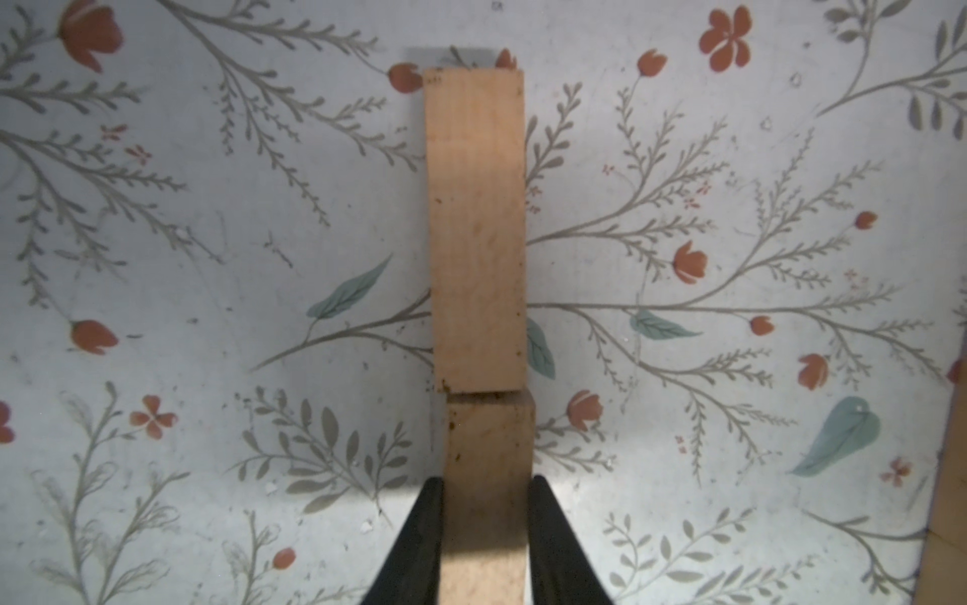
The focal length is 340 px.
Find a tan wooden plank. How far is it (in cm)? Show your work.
Position in the image: (475, 99)
Edge pixels: (429, 231), (524, 228)
Span in pixels = √((524 − 429)² + (231 − 228)²) = 95 px
True span ≈ 2.3 cm
Depth = focal length × true span / span in pixels = 340 × 2.3 / 95 = 8.2 cm
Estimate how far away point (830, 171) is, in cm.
10.2
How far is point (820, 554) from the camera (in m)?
0.117
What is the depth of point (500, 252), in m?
0.083
